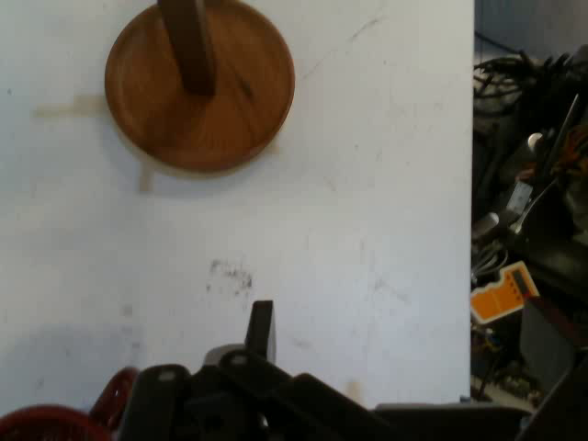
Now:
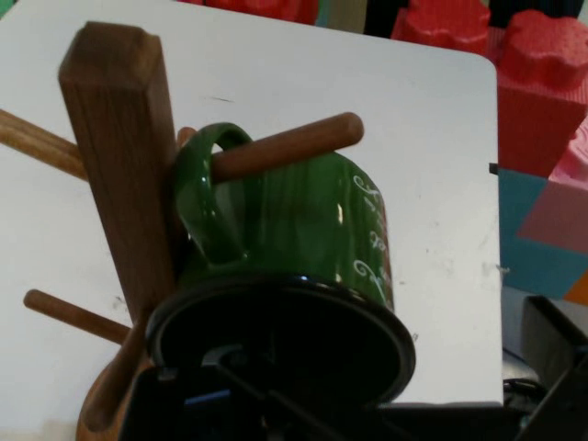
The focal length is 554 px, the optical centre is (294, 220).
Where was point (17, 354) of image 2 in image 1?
[33, 45]
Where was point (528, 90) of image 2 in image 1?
out of view
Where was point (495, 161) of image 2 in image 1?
out of view
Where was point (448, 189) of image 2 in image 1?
out of view
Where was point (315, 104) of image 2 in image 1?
out of view
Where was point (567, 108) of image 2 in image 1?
out of view
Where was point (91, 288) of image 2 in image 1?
out of view
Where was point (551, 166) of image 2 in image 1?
out of view
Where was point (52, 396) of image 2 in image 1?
[76, 75]
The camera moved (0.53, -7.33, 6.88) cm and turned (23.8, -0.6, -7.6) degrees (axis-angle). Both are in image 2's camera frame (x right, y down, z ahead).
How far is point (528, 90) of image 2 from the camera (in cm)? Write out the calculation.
In image 1: out of view, so can't triangulate
Depth by eye ≈ 78.9 cm
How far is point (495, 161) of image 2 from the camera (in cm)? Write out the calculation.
In image 1: out of view, so can't triangulate
Depth by eye ≈ 57.4 cm
